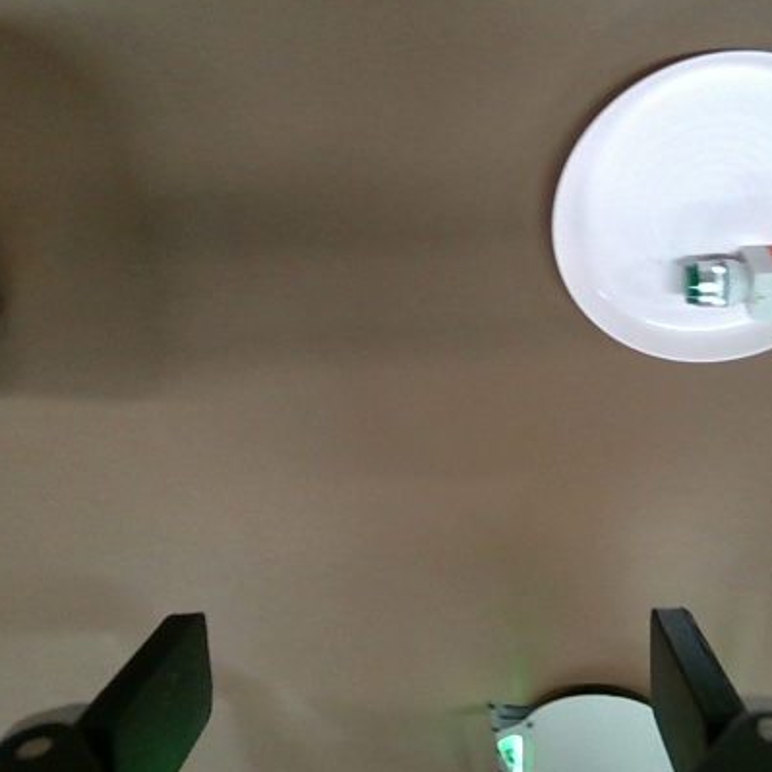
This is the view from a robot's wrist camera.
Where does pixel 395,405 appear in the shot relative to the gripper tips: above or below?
Above

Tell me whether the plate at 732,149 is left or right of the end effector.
Right

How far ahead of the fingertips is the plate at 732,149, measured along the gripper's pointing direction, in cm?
Approximately 26.4 centimetres

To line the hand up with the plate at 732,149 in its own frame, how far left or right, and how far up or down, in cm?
Right: 15.2 centimetres; up: 14.1 centimetres

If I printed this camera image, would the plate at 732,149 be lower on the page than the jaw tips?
No

